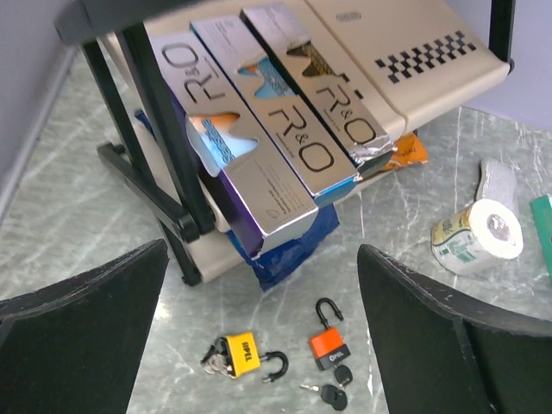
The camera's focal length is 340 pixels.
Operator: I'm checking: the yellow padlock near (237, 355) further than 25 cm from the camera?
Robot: Yes.
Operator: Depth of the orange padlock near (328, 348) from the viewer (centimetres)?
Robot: About 44.3 cm.
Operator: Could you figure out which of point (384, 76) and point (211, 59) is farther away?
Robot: Point (384, 76).
